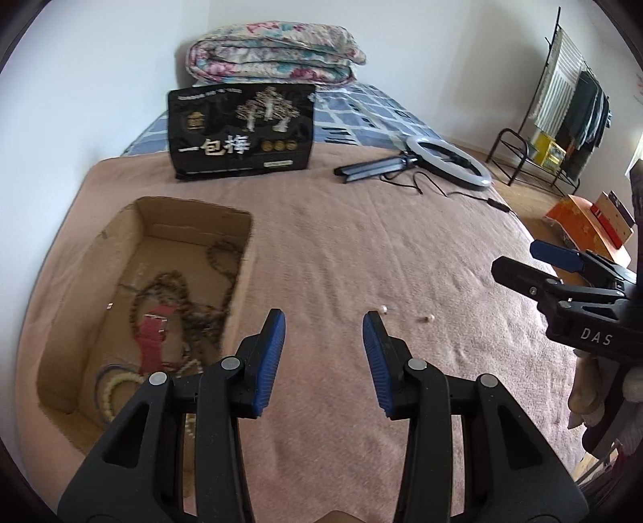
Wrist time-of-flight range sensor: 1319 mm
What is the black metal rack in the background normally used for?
Hanging clothes
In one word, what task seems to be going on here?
Tidying
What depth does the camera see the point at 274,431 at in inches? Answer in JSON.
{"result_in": 6.4}
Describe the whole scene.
A pair of black gripper jaws with blue tips reaches over a bed covered with a pinkish blanket. On the bed are a shallow cardboard box of beaded jewellery, a black printed bag, a ring-shaped light and a folded floral quilt. A clothes rack with hanging items stands in the background, and another gripper is visible at the right.
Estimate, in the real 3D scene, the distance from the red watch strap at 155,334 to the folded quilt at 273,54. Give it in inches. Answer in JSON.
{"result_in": 40.7}
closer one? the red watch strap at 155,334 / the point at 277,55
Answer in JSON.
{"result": "red watch strap at 155,334"}
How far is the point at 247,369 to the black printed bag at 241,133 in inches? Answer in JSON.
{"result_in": 14.0}
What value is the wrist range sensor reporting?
The wrist range sensor is reporting 1319 mm.
